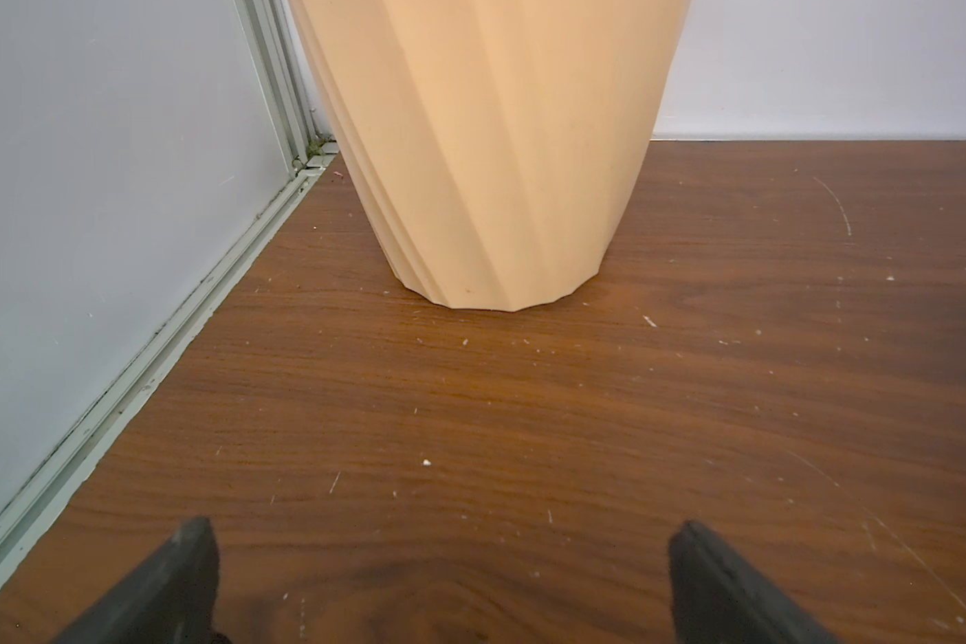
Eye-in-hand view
1. Right or left: which way to slide the gripper toward the ribbed peach pot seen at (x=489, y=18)?
Measured against the claw, the ribbed peach pot lies right.
2. How far above or below the gripper's pointing line does the ribbed peach pot sit in the in-hand camera?
Relative to where the jaws point in the wrist view, the ribbed peach pot is 8.8 centimetres up.
3. Along the gripper's pointing direction, how far is the fingertip plane from the ribbed peach pot?
Along the tool axis, the ribbed peach pot sits beyond the tool tip by 11.1 centimetres.
